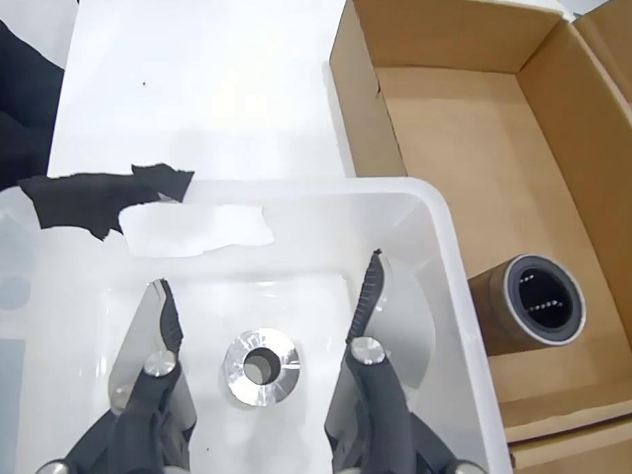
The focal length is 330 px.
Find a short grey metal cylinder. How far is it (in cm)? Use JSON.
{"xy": [536, 310], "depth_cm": 18.0}
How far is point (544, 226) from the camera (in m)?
0.266
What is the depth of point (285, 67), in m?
0.297
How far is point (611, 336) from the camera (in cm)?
24.1
